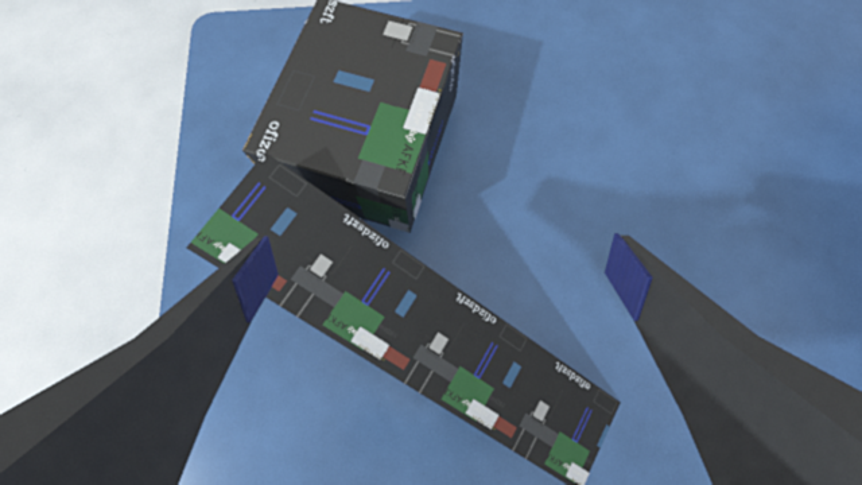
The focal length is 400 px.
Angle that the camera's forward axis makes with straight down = 17°
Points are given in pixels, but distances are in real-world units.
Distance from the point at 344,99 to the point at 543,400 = 17.4 cm
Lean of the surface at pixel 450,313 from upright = 70°
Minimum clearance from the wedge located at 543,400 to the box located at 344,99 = 0.5 cm
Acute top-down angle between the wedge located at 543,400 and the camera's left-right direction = 32°
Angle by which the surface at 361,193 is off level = 90°
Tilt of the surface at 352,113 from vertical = 90°
